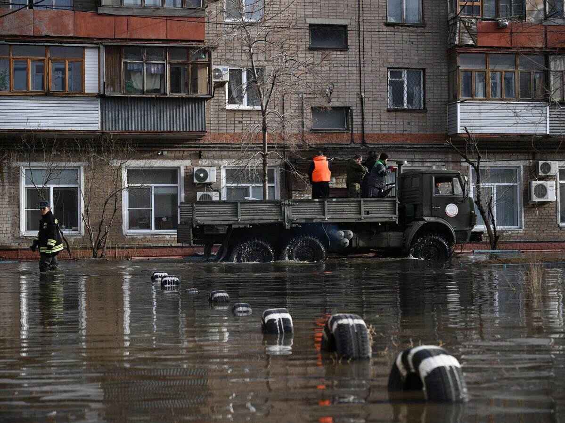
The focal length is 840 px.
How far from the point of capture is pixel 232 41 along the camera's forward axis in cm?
2870

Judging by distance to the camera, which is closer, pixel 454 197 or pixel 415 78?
pixel 454 197

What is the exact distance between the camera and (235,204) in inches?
795

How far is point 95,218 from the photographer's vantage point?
2758 cm

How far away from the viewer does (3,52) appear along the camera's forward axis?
85.2 ft

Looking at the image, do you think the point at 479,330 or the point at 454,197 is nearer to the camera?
the point at 479,330

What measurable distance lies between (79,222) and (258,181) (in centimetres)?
616

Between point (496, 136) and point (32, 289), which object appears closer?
point (32, 289)

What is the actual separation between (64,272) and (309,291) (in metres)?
7.69

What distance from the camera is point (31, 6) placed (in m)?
26.2

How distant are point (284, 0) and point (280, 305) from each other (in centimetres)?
2070

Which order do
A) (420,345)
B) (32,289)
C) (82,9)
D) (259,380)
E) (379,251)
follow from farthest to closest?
(82,9), (379,251), (32,289), (420,345), (259,380)

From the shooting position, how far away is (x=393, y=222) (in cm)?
2109

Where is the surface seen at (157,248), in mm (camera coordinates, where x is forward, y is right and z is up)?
(27564, -4109, -1220)

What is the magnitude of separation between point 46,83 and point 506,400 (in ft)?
77.9

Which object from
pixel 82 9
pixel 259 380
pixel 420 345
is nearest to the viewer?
pixel 259 380

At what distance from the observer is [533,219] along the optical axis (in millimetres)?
30654

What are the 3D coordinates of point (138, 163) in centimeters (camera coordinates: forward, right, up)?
(2792, -477, 161)

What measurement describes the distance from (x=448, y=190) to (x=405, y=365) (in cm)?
1719

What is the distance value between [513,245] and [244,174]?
9852mm

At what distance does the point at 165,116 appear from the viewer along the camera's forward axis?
26.8 metres

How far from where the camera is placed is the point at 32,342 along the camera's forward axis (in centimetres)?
727

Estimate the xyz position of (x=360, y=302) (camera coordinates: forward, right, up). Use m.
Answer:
(10.35, 0.96, -1.13)
